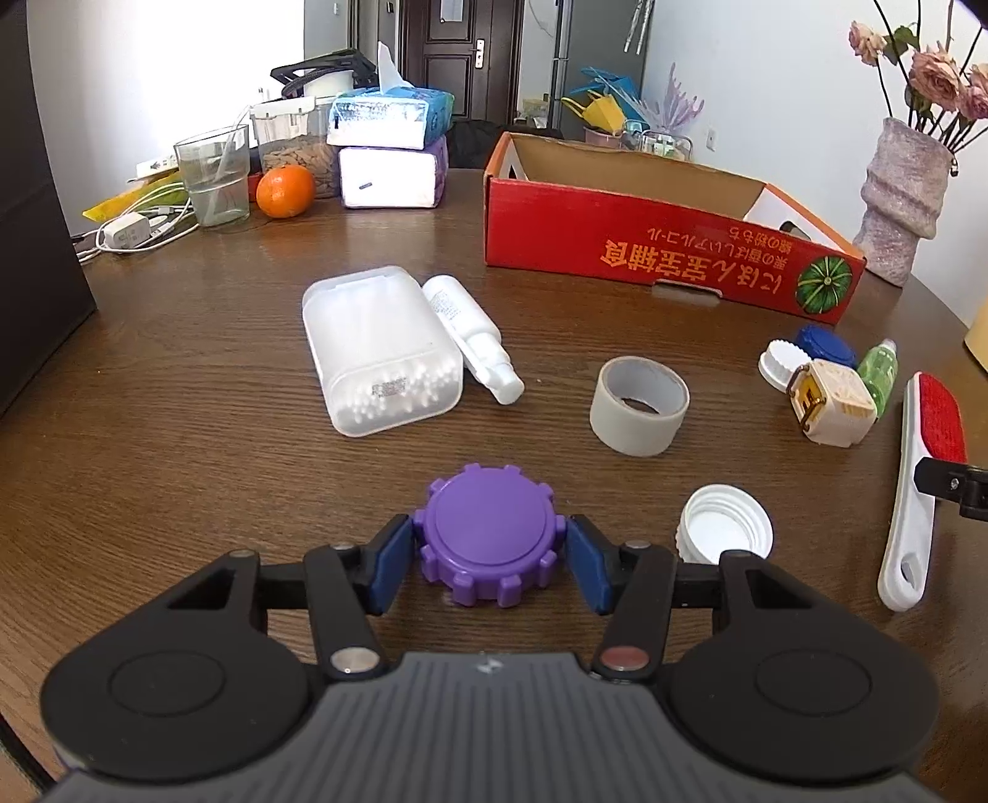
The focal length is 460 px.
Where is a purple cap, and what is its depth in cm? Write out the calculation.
Location: (488, 528)
Edge pixels: (418, 532), (560, 538)
Size in pixels = √((560 − 418)² + (538 − 532)²) = 142 px
Physical size ≈ 4.5 cm
Depth = focal length × physical size / size in pixels = 460 × 4.5 / 142 = 14.6 cm
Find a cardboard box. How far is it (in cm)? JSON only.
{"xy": [564, 207], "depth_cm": 29.0}
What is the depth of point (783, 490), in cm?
19.0
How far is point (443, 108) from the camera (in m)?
0.413
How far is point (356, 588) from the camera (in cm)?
9.5
